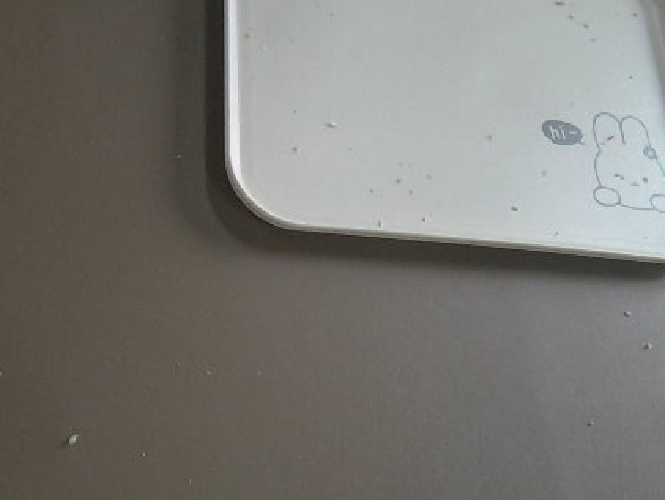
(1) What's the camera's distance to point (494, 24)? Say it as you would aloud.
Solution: Four hundred forty-five millimetres
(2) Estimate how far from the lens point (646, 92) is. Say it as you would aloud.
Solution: Four hundred seventy-five millimetres
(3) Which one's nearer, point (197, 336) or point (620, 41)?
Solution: Point (197, 336)
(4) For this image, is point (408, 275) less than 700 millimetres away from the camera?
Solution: Yes
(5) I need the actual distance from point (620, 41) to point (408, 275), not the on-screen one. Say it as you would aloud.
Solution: Two hundred thirty-six millimetres
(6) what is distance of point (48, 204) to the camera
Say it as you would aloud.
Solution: Three hundred eleven millimetres
